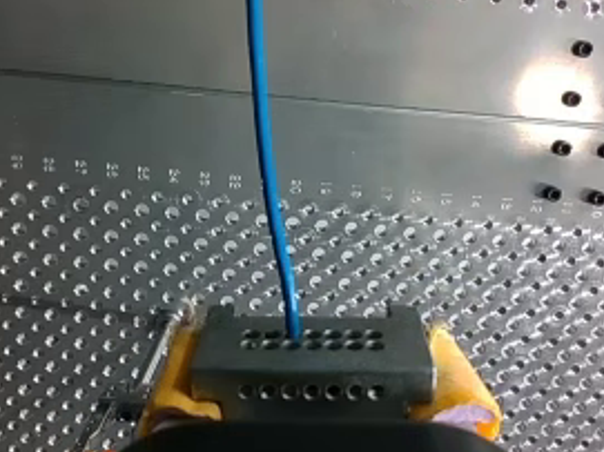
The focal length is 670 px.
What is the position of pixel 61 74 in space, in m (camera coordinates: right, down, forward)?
(-0.150, -0.094, 0.424)

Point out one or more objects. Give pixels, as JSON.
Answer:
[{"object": "dark grey connector", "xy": [313, 348]}]

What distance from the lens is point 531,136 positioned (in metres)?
0.433

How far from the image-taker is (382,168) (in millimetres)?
438

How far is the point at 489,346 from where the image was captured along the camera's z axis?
47.2 centimetres

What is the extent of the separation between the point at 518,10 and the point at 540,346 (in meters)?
0.226

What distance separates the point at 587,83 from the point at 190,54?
24.7cm

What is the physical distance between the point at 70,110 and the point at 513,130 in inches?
11.05

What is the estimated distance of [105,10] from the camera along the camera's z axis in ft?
1.351

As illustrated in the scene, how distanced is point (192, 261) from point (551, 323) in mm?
253

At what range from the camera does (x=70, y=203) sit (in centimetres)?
44.3

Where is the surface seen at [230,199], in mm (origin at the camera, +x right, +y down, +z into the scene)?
(-47, -18, 443)

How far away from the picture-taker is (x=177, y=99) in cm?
42.5

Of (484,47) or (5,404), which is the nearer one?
(484,47)

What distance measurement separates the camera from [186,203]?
0.443m

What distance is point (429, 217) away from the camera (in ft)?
1.479

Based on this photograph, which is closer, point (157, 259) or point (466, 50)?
point (466, 50)
